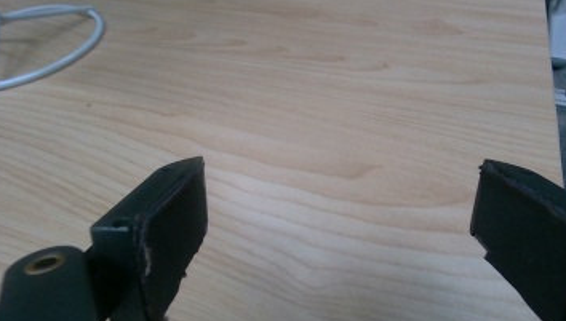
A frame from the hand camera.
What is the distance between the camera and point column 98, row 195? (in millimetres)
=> The depth is 195 millimetres.
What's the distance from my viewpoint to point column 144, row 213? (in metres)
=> It's 0.069 metres away.
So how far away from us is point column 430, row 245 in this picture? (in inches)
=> Somewhere near 6.1 inches.
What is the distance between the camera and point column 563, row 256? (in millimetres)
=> That's 63 millimetres.
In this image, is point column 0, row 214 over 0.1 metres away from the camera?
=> Yes
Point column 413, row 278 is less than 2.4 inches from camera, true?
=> No
